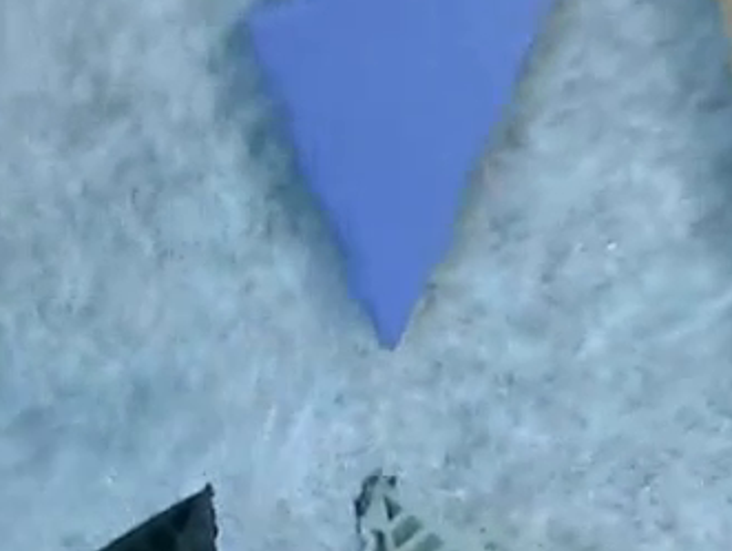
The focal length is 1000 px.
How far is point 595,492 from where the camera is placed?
16.3 cm

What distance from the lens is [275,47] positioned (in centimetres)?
12.4

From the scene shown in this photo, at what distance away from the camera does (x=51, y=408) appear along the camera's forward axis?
0.147 metres

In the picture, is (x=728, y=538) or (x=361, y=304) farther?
(x=728, y=538)

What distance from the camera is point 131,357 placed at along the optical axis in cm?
14.5

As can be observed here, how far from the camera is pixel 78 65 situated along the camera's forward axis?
0.128 m

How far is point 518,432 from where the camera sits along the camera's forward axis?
15.8cm

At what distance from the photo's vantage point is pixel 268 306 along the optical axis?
0.144m

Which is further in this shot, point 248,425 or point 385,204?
point 248,425

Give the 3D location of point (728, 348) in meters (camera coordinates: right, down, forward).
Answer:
(0.054, 0.011, 0.154)

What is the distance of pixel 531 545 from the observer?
0.547ft

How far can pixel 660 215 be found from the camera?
0.145 m

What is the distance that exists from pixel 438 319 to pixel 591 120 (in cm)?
3.5

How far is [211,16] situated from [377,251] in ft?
0.120

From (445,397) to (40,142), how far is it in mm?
70

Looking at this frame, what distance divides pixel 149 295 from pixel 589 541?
84mm

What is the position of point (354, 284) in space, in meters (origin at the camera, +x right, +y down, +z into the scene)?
(-0.002, 0.001, 0.140)

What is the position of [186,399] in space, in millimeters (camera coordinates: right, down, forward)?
(-27, 19, 150)

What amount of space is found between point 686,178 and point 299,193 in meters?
0.053

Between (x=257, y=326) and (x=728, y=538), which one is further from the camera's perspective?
(x=728, y=538)
